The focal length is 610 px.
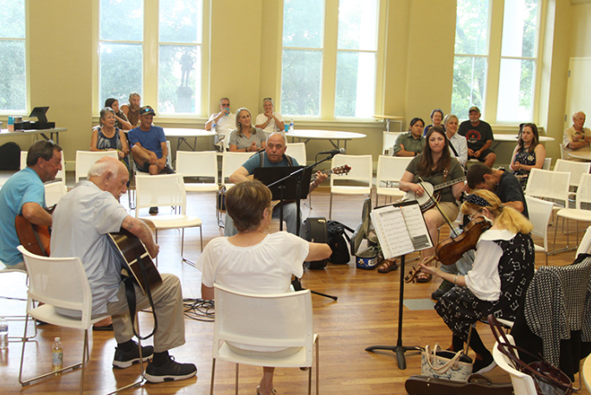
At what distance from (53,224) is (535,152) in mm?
6197

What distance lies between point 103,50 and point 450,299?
9008mm

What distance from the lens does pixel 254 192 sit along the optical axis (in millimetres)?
2745

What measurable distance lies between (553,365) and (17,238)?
121 inches

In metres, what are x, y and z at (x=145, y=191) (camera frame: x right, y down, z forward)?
(-1.38, -0.06, 5.60)

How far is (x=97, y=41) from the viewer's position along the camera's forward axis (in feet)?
34.6

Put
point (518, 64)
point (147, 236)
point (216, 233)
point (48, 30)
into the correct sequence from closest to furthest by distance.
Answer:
point (147, 236) → point (216, 233) → point (48, 30) → point (518, 64)

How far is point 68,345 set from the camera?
3.67 m

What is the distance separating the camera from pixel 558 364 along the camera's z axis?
2.80m

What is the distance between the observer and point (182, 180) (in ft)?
18.8

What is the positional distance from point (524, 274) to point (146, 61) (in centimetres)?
900

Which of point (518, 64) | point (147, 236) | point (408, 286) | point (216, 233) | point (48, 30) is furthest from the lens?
point (518, 64)

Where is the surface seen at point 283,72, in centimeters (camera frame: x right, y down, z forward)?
(-23, -233, 1136)

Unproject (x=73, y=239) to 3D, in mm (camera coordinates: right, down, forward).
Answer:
(-1140, 215, 3102)

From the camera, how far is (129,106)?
31.8ft

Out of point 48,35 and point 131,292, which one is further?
point 48,35

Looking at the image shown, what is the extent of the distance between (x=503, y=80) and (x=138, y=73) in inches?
284

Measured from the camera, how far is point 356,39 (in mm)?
11594

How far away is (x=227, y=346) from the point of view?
271 centimetres

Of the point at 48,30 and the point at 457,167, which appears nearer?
the point at 457,167

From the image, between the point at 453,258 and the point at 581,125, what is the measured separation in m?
7.22

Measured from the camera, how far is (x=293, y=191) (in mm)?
4821

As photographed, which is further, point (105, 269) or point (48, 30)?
point (48, 30)
